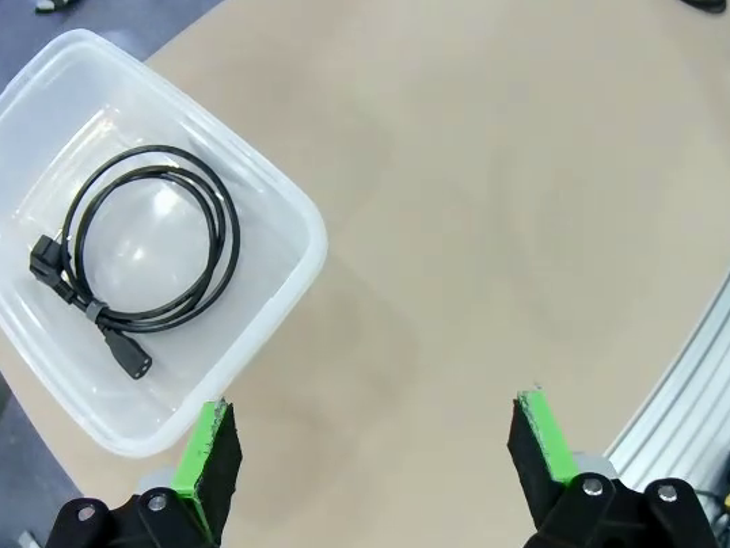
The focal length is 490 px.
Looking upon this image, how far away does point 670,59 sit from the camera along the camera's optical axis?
0.468 meters

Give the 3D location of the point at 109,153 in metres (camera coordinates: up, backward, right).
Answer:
(0.118, -0.428, -0.249)

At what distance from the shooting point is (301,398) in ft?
1.268

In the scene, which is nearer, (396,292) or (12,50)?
(396,292)

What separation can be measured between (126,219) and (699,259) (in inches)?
21.57

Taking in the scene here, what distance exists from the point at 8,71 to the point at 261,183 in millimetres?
2017

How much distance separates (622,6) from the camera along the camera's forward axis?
0.486 metres

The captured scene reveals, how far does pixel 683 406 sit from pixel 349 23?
0.601 metres

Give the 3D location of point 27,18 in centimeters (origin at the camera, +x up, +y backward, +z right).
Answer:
(114.0, -161.0, -149.9)

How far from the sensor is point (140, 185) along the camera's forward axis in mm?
420

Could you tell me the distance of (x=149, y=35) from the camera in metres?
1.541

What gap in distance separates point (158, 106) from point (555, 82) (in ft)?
1.242

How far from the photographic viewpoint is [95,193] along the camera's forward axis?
0.416m

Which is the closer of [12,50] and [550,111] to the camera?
[550,111]

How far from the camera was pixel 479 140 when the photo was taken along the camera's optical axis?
43.8 cm

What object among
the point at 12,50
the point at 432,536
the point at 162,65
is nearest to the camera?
the point at 432,536

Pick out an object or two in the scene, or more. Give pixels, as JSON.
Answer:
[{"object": "clear plastic bin", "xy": [299, 229]}]

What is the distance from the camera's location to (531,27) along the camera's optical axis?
472 mm
